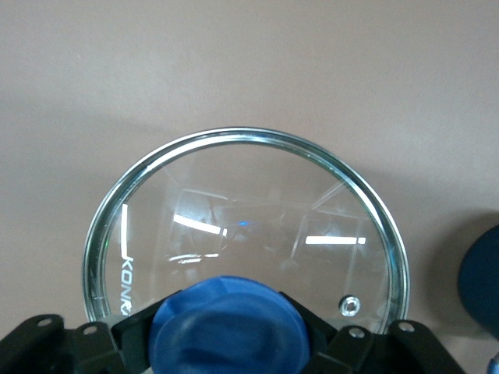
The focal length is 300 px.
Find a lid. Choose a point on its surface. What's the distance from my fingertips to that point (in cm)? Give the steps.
Where the fingertips would meet: pixel (233, 304), depth: about 16.4 cm
Lid: pixel (257, 204), depth: about 36.3 cm
Forward = object depth - fingertip depth = 36.3 - 16.4 = 19.9 cm
Right of the fingertips: about 1.7 cm
Down from the fingertips: about -4.5 cm
Distance = sqrt(forward^2 + right^2 + down^2) = sqrt(19.9^2 + 1.7^2 + (-4.5)^2) = 20.5 cm
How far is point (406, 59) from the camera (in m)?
0.343
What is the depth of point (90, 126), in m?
0.366
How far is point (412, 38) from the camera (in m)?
0.339
